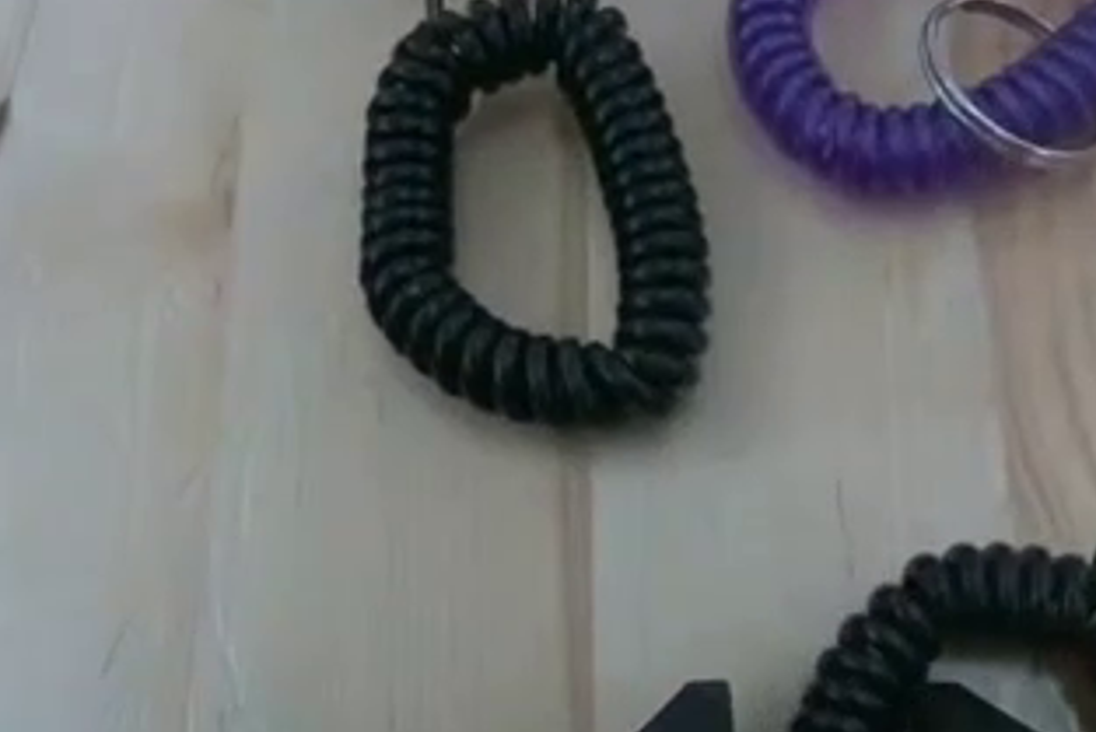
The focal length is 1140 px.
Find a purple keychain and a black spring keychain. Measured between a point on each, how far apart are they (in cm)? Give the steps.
Purple keychain: at (891, 152), depth ≈ 10.2 cm
Black spring keychain: at (548, 380), depth ≈ 9.7 cm
Gap in the image plane ≈ 3.7 cm
Depth gap = 10.2 - 9.7 = 0.5 cm
Total distance = √(gap in the image plane² + depth gap²) = √(3.7² + 0.5²) = 3.7 cm
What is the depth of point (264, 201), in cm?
11.2
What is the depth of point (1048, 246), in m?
0.102
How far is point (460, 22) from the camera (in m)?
0.107
